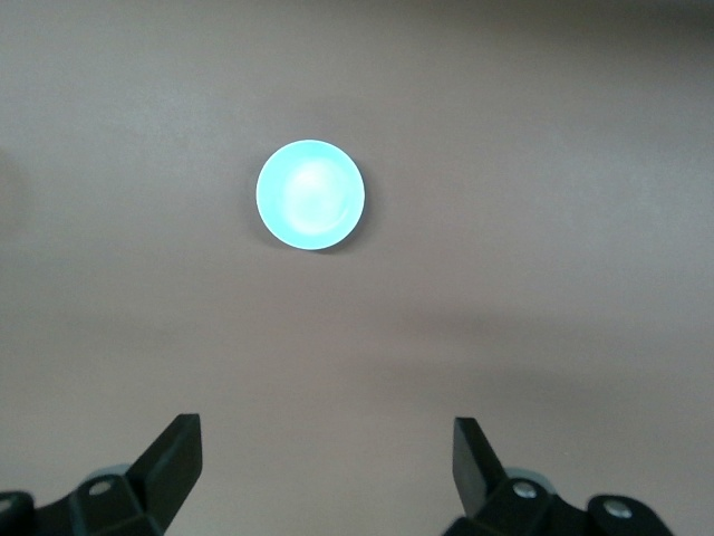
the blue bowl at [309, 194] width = 4.9 inches
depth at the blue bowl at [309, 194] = 20.2 inches
